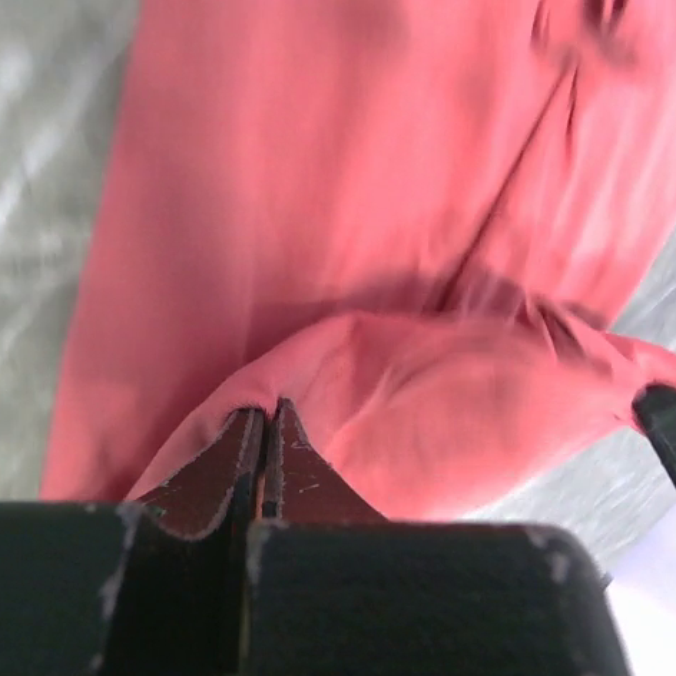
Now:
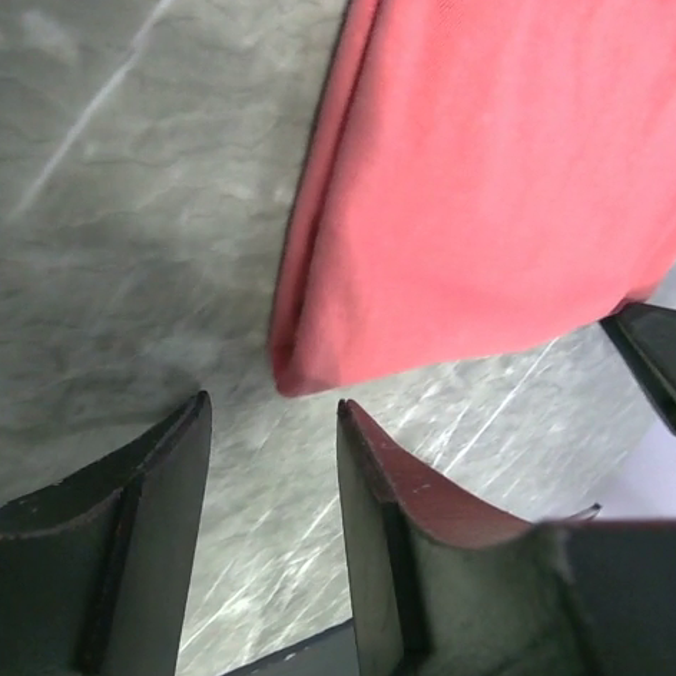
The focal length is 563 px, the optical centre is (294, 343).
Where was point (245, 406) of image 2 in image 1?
hidden
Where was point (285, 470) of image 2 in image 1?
hidden
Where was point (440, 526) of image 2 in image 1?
on the gripper
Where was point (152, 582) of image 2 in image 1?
on the gripper
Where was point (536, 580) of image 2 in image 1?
on the gripper
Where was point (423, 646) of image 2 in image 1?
on the gripper
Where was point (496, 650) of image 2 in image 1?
on the gripper
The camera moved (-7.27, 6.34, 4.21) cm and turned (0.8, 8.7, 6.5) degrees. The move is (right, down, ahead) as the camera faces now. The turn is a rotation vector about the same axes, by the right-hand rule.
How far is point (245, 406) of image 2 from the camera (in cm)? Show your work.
Match in image 1: hidden, so can't triangulate
Estimated depth ≈ 16.4 cm
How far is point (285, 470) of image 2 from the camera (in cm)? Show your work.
Match in image 1: hidden, so can't triangulate
Estimated depth ≈ 19.6 cm
